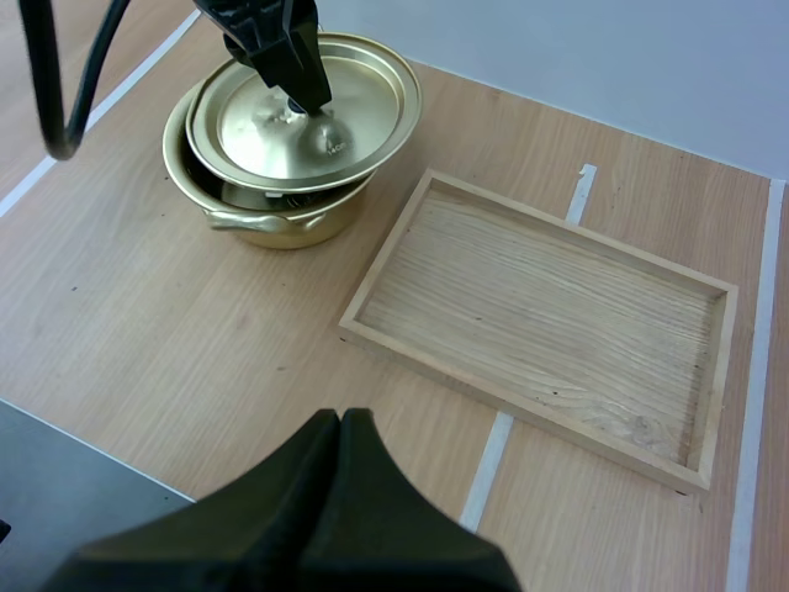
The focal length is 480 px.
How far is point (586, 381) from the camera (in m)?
0.340
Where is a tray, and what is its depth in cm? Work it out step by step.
Pixel: (543, 310)
Endpoints: (384, 240), (722, 395)
Size in pixels = sqrt((722 - 384)^2 + (395 - 240)^2) = 372 px
True size ≈ 26.0 cm
Depth = focal length * true size / size in pixels = 480 * 26.0 / 372 = 33.5 cm
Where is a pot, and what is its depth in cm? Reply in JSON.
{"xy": [253, 216], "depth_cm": 30.8}
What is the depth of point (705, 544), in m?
0.302
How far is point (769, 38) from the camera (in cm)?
35.2
